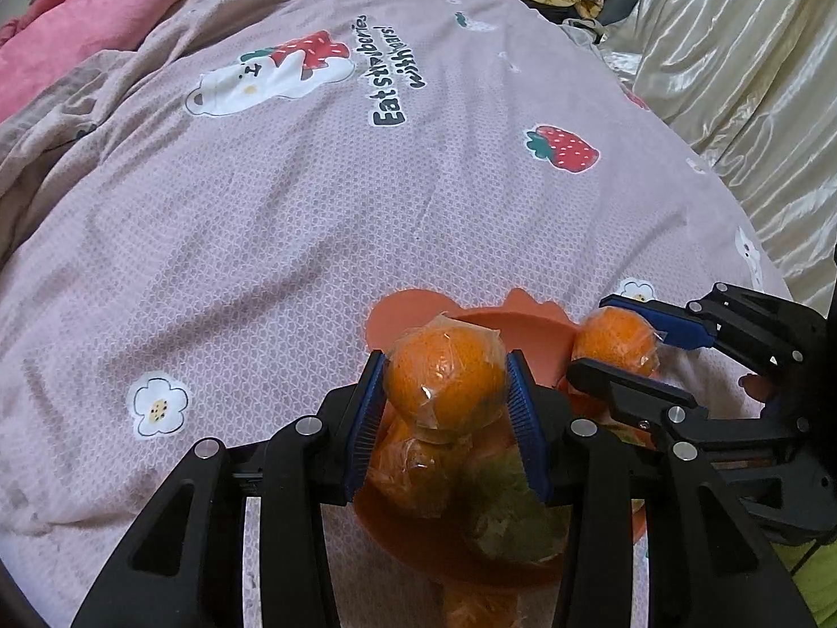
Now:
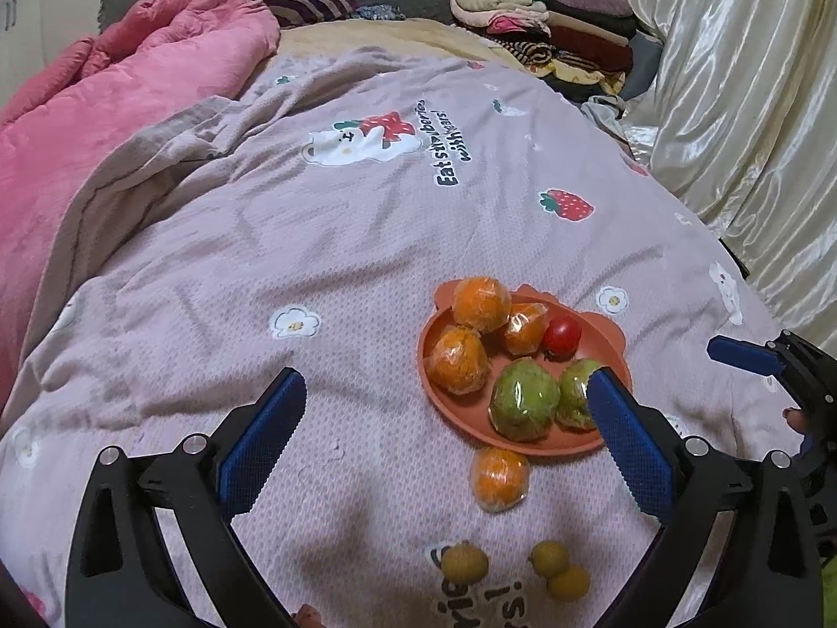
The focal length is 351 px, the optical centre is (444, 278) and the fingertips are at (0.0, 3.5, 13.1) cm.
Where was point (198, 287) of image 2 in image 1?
[48, 352]
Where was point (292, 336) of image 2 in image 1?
[153, 435]
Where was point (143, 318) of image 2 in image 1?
[11, 404]
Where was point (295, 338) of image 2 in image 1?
[156, 438]
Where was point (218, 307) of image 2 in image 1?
[68, 388]
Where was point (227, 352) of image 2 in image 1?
[88, 462]
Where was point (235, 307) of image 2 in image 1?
[84, 386]
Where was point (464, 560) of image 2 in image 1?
out of view
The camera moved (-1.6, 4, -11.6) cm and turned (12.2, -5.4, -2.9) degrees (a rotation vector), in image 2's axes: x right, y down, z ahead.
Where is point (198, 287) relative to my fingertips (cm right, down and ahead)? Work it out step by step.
Same point in image 1: (48, 352)
Lens distortion: too large to triangulate
Depth by eye ≈ 21.0 cm
Right of the camera ≈ -17.9 cm
Down from the camera ≈ 0.6 cm
From the fingertips = (right, down, depth) - fingertips = (-17.9, 0.6, 21.0) - (0.0, 3.5, 13.1) = (-17.9, -2.9, 7.9) cm
Would closing now pinch that exact spot? no
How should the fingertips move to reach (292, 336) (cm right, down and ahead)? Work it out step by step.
Same point in image 1: (153, 435)
Lens distortion: too large to triangulate
Depth by eye ≈ 20.7 cm
Right of the camera ≈ -9.7 cm
Down from the camera ≈ 3.8 cm
From the fingertips = (right, down, depth) - fingertips = (-9.7, 3.8, 20.7) - (0.0, 3.5, 13.1) = (-9.7, 0.3, 7.6) cm
Would closing now pinch that exact spot? no
